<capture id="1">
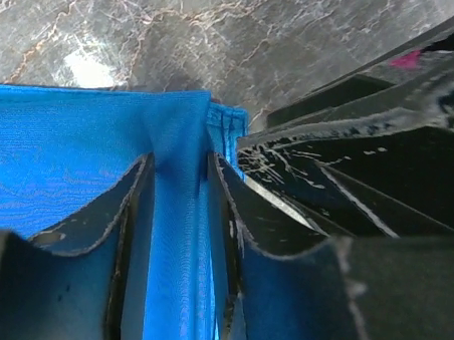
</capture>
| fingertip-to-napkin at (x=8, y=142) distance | 2.6 in |
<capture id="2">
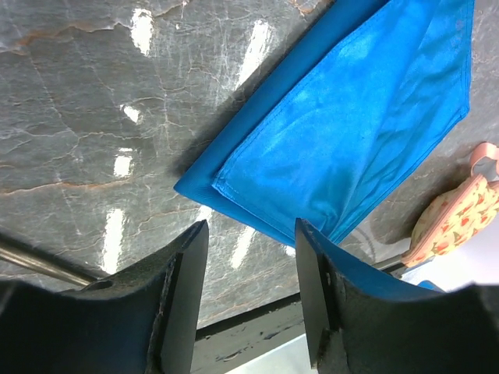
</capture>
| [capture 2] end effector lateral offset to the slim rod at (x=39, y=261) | 4.4 in left |
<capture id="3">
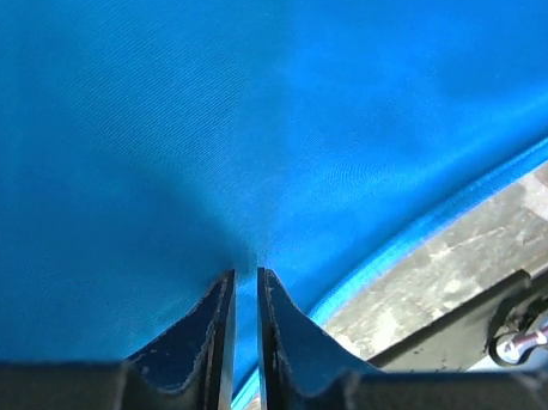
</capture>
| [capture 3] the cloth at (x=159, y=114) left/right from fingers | 0.8 in left |
